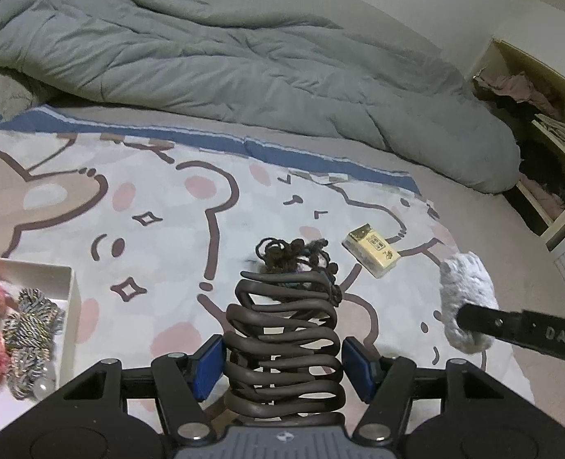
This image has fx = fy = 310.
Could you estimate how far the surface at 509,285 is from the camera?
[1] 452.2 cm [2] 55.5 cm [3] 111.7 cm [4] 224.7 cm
2

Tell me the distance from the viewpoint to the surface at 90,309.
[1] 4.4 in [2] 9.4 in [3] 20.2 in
2

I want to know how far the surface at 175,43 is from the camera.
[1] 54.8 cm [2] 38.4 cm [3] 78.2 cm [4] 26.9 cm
1

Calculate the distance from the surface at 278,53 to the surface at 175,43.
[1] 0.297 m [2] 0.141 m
1

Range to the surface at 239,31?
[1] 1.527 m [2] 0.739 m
2

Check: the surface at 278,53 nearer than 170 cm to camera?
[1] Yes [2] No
1

